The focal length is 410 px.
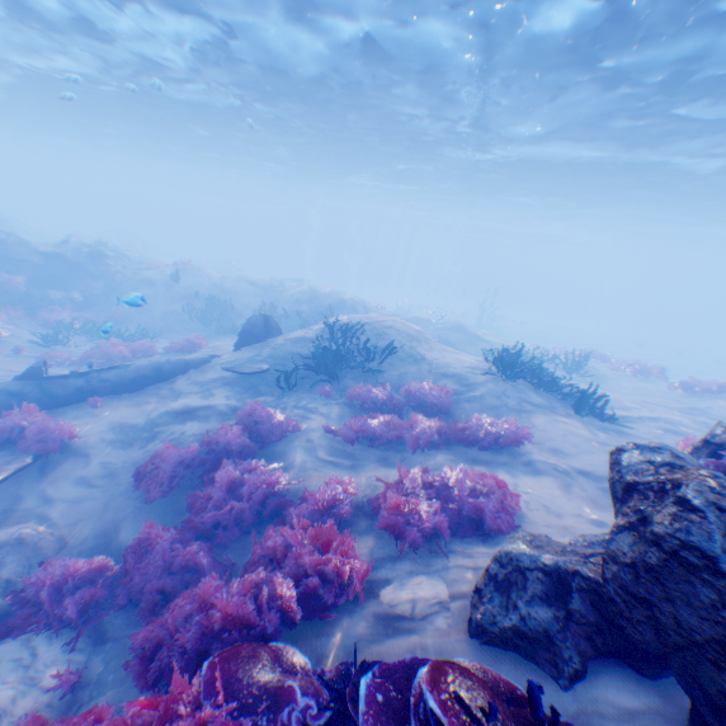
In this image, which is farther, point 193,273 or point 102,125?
point 102,125

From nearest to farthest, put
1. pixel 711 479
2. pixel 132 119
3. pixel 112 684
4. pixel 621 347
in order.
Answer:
pixel 711 479 < pixel 112 684 < pixel 132 119 < pixel 621 347

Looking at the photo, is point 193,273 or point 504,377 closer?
point 504,377

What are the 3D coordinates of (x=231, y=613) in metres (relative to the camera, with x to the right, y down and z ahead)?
(-1.41, 2.66, 4.41)

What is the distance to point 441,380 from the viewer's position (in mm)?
11723

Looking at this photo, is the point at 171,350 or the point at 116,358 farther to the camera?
the point at 171,350

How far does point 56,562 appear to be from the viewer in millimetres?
6335

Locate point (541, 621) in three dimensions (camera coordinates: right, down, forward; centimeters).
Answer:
(158, 229, 374)

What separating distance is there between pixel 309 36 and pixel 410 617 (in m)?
17.7

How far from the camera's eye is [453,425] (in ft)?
30.7

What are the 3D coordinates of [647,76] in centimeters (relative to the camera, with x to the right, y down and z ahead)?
(994, -1003, 1404)

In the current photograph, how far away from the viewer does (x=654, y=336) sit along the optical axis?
192ft

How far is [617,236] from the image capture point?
55.6m

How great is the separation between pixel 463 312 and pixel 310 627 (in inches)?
2021

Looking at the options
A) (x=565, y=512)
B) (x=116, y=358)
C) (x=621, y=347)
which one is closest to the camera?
(x=565, y=512)

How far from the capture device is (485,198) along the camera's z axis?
1618 inches

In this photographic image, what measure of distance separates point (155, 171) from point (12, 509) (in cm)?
6065

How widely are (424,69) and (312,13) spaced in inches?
194

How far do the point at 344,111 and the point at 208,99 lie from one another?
26.4 ft

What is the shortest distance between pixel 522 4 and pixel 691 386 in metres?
16.1

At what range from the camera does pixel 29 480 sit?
833cm

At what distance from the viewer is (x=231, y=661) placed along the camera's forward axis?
352 cm

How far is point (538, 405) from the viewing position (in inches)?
436
